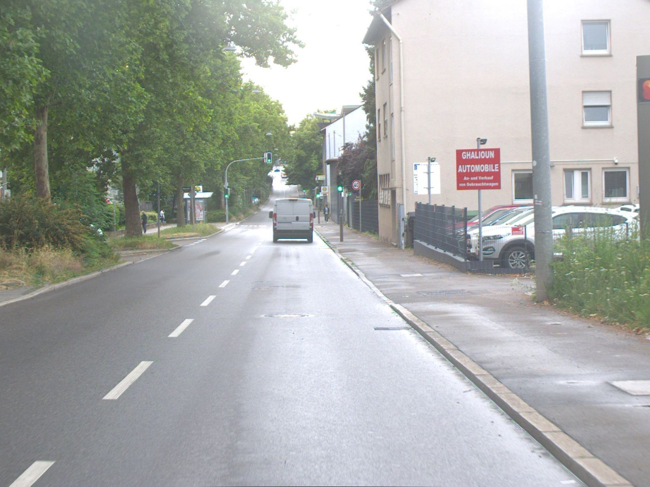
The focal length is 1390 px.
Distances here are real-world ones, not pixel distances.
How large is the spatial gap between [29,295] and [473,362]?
13.8 meters

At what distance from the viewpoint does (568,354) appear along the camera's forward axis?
14.5m

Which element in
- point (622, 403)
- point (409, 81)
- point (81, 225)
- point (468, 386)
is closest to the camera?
point (622, 403)

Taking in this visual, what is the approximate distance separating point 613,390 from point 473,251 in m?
23.1

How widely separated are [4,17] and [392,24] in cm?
3606

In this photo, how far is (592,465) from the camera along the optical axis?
27.3ft

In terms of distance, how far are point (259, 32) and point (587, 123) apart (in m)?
14.7

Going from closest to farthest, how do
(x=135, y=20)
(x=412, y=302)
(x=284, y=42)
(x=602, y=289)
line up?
(x=602, y=289) → (x=412, y=302) → (x=135, y=20) → (x=284, y=42)

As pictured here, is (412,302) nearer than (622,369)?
No

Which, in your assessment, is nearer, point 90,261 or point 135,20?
point 135,20

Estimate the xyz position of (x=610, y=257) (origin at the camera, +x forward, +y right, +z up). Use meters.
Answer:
(21.03, 4.30, -0.22)

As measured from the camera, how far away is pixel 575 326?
58.6ft

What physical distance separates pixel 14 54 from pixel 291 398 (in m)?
15.1

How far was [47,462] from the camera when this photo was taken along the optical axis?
874 cm

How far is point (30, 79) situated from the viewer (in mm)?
25400

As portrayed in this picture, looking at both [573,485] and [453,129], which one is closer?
[573,485]

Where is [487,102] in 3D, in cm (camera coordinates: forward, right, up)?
(5542, 647, 557)

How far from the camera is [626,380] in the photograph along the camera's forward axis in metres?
12.4

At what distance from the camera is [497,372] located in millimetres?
13174

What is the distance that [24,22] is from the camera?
82.4 ft

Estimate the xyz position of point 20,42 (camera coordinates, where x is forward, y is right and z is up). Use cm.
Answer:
(2530, -554, 364)

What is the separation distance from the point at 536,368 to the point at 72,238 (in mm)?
23130

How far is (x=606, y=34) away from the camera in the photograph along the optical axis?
58126mm
